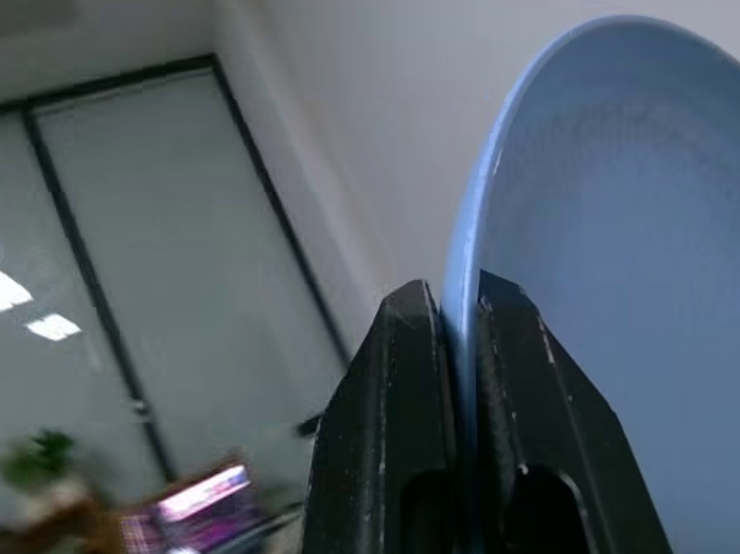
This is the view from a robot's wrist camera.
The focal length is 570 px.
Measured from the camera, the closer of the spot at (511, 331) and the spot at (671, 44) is the spot at (511, 331).
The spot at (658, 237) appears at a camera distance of 15.1 centimetres.
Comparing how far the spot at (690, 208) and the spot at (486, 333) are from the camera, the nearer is the spot at (486, 333).
